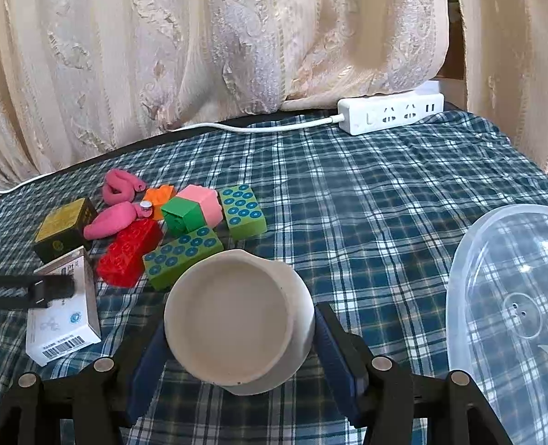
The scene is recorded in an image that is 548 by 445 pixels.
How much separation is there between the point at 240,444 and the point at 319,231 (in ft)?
0.514

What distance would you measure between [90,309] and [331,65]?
0.435 m

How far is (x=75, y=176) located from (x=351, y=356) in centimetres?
53.2

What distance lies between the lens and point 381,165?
0.914 feet

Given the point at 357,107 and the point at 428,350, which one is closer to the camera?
the point at 428,350

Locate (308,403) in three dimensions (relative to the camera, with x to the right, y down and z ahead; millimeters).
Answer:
(19, 89, 119)

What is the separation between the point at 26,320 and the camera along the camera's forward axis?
172 millimetres

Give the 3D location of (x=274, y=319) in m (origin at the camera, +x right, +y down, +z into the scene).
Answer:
(0.000, 0.035, 0.098)

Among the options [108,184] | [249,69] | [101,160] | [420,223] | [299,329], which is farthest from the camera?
[101,160]

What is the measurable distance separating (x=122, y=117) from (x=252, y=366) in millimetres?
487

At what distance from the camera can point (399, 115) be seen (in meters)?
0.350

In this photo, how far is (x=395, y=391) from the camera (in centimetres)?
6.1

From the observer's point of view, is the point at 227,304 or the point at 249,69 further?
the point at 249,69

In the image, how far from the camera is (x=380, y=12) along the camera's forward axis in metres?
0.273

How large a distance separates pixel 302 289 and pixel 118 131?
495mm

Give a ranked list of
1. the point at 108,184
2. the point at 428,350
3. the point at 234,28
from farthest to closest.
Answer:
1. the point at 108,184
2. the point at 234,28
3. the point at 428,350

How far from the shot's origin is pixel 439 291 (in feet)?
0.510

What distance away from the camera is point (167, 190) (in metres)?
0.267

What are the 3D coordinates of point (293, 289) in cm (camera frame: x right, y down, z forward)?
(0.7, 2.4, 10.0)

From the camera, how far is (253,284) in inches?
4.12

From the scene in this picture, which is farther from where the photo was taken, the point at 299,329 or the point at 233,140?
the point at 233,140

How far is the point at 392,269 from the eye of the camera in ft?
0.579

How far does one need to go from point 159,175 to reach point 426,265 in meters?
0.315
